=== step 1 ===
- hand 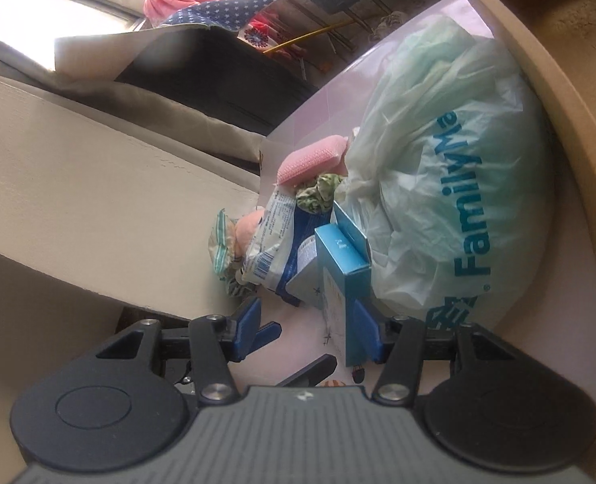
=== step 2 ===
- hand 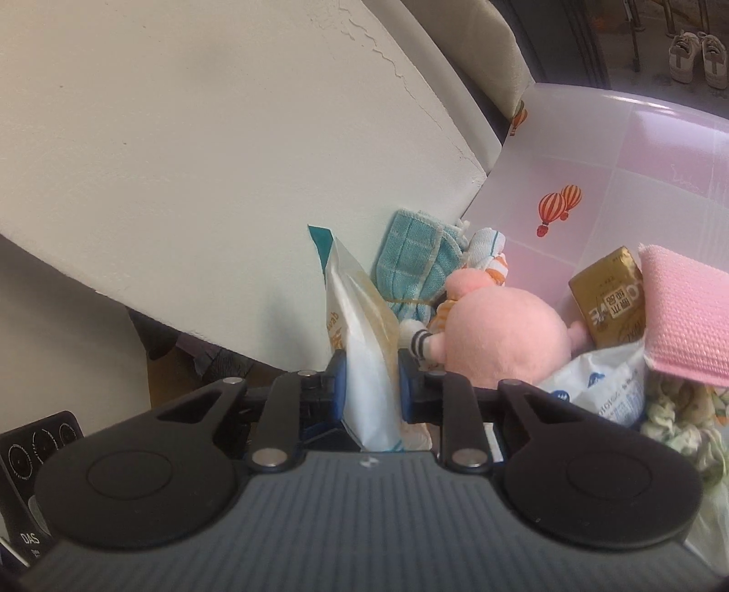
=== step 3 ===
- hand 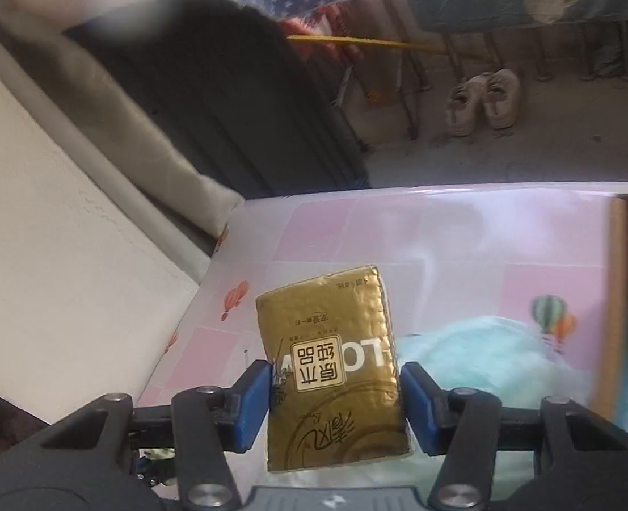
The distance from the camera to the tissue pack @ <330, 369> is 12.5 cm.
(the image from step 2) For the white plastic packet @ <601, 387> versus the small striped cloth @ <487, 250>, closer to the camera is the white plastic packet.
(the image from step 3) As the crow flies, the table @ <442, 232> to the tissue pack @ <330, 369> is 34.6 cm.
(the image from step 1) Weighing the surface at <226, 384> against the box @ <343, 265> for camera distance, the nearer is the surface at <226, 384>.
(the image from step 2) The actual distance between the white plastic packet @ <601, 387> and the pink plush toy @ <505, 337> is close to 6.7 cm.
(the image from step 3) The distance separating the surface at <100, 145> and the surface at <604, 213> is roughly 60.9 cm.
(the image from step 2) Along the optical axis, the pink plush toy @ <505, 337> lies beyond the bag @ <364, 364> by 6.0 cm.
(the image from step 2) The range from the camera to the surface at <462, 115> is 29.7 cm.
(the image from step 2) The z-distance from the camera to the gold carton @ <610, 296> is 19.3 cm.
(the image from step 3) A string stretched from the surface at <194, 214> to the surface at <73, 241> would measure 20.1 cm.
